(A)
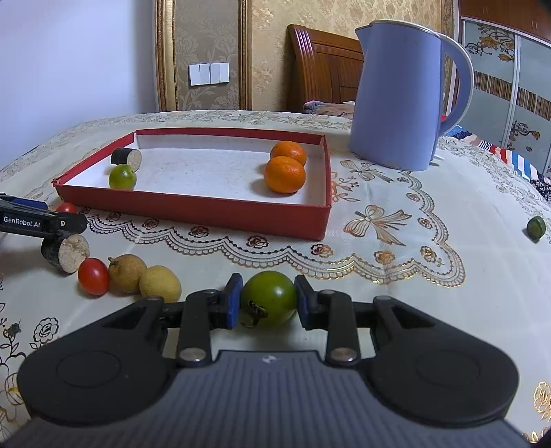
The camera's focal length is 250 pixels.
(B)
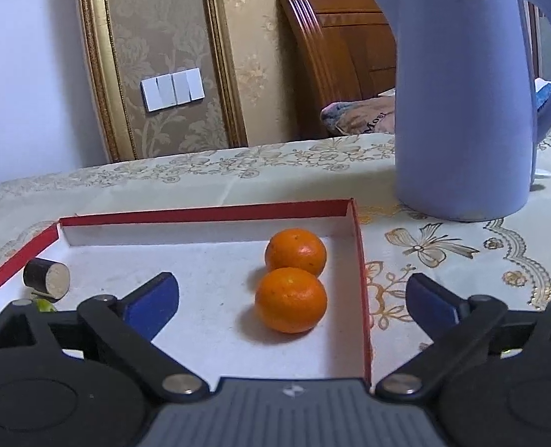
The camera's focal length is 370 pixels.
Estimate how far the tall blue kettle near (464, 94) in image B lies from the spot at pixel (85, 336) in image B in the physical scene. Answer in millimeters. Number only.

315

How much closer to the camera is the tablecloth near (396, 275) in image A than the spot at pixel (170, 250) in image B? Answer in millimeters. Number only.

170

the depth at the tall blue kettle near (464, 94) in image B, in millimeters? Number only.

276

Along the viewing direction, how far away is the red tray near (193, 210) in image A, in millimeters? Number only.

217

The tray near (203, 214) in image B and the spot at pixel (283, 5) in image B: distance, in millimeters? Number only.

1037

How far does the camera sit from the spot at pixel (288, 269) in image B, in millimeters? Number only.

238

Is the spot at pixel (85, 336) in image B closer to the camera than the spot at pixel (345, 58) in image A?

yes

